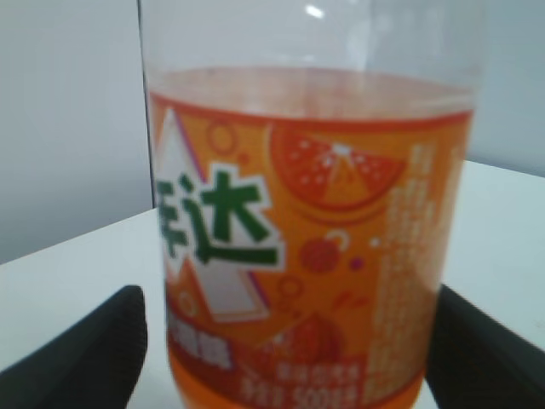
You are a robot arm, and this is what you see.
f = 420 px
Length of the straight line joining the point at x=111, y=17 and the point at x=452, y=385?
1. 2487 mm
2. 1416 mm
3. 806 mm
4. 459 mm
4
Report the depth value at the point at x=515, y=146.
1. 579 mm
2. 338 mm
1
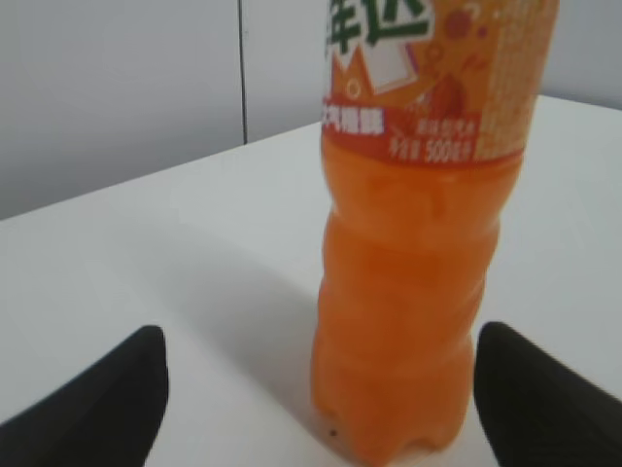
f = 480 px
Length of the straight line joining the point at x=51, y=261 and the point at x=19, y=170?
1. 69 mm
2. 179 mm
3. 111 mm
2
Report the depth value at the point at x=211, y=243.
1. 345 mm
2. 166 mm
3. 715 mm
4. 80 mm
1
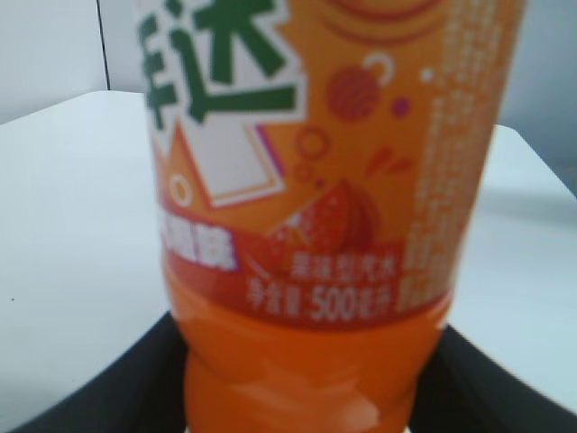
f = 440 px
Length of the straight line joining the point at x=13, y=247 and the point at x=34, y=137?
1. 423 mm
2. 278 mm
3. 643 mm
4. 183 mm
4
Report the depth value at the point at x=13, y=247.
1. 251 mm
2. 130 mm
1
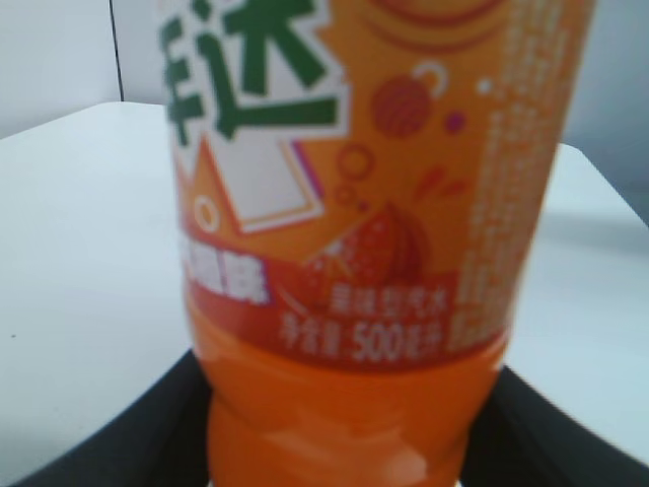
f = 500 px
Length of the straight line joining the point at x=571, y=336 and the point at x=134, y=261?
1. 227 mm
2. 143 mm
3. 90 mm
1
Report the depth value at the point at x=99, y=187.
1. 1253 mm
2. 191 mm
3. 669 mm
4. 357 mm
4
